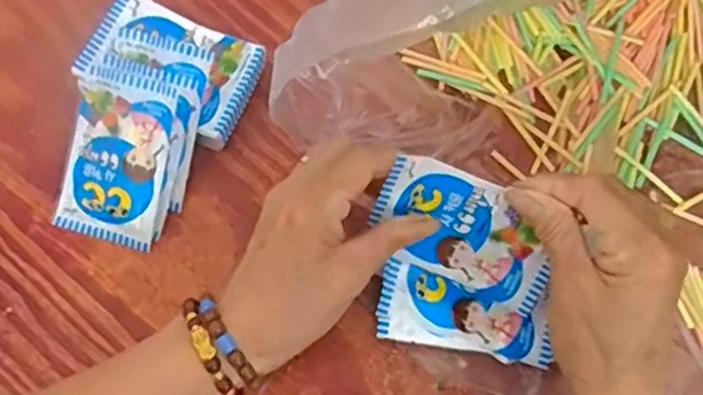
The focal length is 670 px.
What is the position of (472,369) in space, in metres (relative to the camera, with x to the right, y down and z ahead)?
(0.072, 0.103, 0.399)

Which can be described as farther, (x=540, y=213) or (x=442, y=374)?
(x=442, y=374)

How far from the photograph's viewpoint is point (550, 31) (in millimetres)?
457

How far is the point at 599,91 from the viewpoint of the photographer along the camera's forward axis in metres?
0.451

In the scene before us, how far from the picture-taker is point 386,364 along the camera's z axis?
40.2 cm

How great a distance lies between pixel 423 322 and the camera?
1.273 ft

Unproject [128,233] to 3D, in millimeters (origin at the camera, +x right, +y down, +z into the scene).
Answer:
(-140, 23, 419)

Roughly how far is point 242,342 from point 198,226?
11.9cm

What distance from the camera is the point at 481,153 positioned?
0.444 metres

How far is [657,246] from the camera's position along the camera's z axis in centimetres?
30.3

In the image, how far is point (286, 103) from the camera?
380 mm

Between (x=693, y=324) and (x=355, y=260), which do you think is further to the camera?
(x=693, y=324)

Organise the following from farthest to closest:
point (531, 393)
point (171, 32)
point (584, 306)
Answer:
point (171, 32) > point (531, 393) > point (584, 306)

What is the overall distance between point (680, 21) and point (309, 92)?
27.6 cm

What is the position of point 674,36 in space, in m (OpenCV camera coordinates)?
(0.224, -0.112, 0.462)

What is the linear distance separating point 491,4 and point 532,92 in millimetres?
97

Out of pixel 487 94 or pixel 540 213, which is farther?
pixel 487 94

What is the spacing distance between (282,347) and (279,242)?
0.053 metres

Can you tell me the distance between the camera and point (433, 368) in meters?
0.401

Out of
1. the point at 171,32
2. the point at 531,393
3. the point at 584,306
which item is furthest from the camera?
the point at 171,32

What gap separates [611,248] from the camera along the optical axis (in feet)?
1.004

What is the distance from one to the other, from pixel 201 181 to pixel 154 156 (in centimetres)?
3.8

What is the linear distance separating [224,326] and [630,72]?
31.8 centimetres
